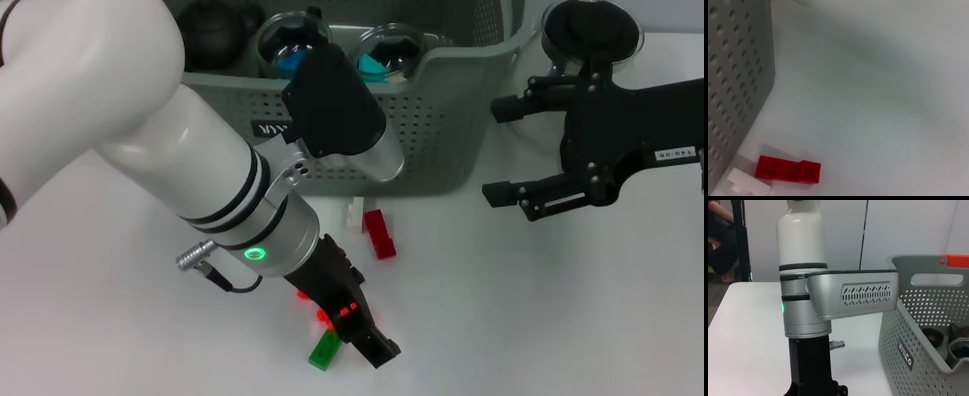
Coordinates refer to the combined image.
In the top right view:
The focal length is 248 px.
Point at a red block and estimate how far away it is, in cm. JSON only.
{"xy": [787, 169], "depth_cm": 19.4}
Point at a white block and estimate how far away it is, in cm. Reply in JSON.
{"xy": [746, 183], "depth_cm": 18.0}
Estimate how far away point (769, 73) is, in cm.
19.7
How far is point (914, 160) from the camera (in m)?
0.219
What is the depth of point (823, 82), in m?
0.242
